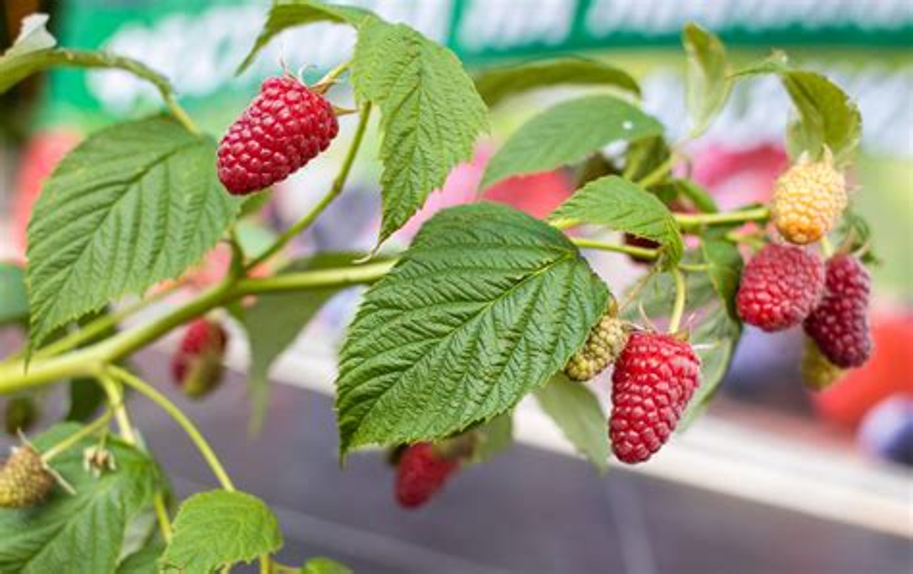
Prompt: How far apart are the red raspberry located at x=650, y=393 and the large leaf located at x=463, y=326 in real space, point to point? Measure in inches. Leave out the unit.
Response: 1.6

Prompt: Has the red raspberry located at x=650, y=393 got more than 37 in of space between it and the camera?
Response: no

Prompt: Is it the large leaf located at x=463, y=326 or pixel x=761, y=224 that's farther from the camera?
Response: pixel x=761, y=224

Prompt: What distance separates the unripe yellow raspberry located at x=808, y=201 from the camera? Measure in inches. Leave out the unit.
Response: 17.0

Prompt: Quick sanity check: pixel x=407, y=197 more than 6 in out from the camera?
Response: yes

Prompt: Distance of pixel x=761, y=224 relative to the unripe yellow raspberry located at x=808, y=201? Measure in inches. Leave out the unit.
Response: 1.5

